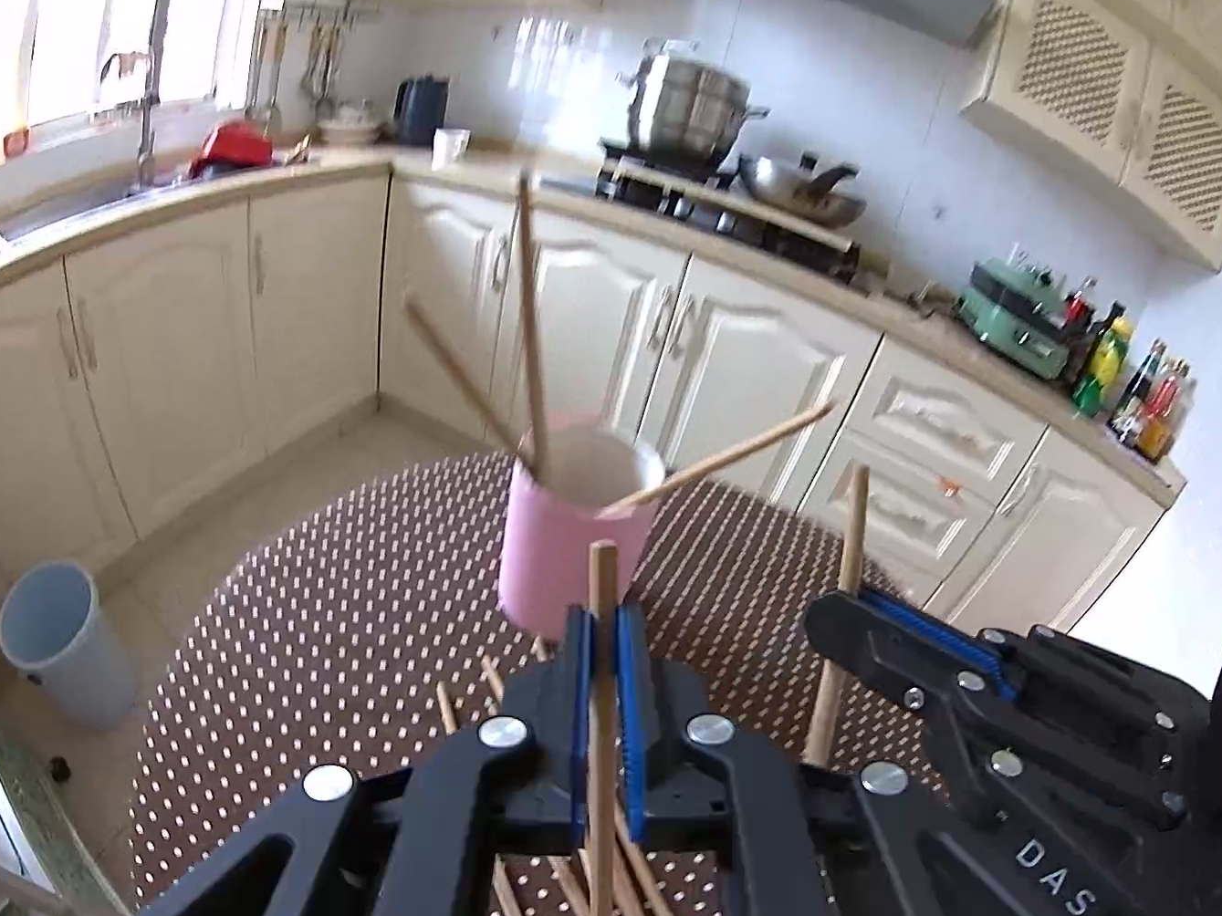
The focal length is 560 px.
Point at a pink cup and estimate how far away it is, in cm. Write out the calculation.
Position in the image: (594, 467)
Opposite edges: (535, 633), (607, 429)
Apparent span = sqrt((607 - 535)^2 + (633 - 429)^2) = 216 px
Actual span ≈ 13.1 cm
Distance = focal length * actual span / apparent span = 560 * 13.1 / 216 = 34.0 cm
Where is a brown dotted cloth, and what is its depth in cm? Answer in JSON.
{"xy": [316, 657], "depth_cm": 28.6}
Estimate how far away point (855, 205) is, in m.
1.050
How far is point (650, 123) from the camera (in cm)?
112.5
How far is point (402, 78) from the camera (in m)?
1.612
